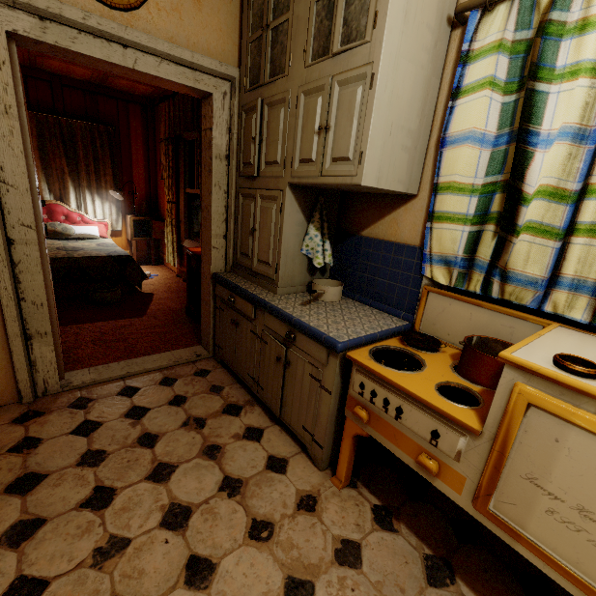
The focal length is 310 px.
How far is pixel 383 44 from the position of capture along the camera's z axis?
1332 millimetres

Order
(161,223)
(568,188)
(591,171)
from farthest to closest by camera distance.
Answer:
(161,223)
(568,188)
(591,171)

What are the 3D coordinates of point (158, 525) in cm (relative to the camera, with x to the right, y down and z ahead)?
(-63, 102, 138)

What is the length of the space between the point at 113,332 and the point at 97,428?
1462mm

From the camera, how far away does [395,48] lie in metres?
1.38

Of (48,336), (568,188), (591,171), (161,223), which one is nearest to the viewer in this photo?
(591,171)

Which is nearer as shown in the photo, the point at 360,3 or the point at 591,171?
the point at 591,171

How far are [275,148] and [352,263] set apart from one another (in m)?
0.92

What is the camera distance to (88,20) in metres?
1.69

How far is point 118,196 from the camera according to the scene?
17.5 feet

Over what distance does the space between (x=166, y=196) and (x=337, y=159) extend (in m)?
4.23

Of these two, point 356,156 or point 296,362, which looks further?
point 296,362

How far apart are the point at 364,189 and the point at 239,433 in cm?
168

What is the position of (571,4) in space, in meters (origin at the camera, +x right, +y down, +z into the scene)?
(1.02, -1.10, 1.18)

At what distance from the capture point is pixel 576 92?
1165 mm

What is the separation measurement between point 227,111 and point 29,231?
154 centimetres

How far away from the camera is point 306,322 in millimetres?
1714

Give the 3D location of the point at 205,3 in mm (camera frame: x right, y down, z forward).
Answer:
(-610, -1932, 2036)

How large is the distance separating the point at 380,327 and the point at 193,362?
1.75 meters

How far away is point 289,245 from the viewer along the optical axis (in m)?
2.10

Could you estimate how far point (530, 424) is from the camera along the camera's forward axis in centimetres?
93

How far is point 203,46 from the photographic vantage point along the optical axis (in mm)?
2098
